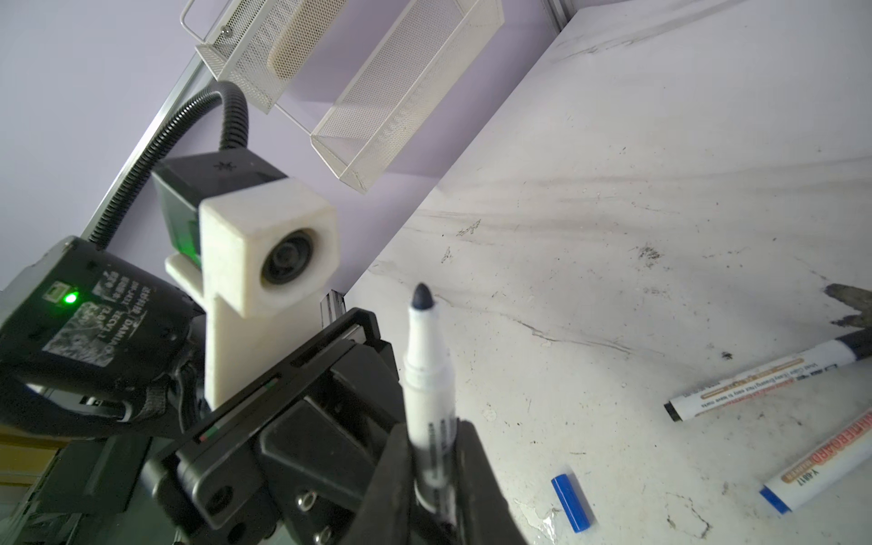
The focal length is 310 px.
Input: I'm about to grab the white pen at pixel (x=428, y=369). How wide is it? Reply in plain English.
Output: That'd be about 12 mm.
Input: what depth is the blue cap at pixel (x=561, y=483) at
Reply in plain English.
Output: The camera is 250 mm from the blue cap at pixel (x=561, y=483).
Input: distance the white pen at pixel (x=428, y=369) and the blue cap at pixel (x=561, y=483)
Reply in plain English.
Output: They're about 256 mm apart.
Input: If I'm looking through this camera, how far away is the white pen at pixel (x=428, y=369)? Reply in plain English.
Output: About 69 mm.
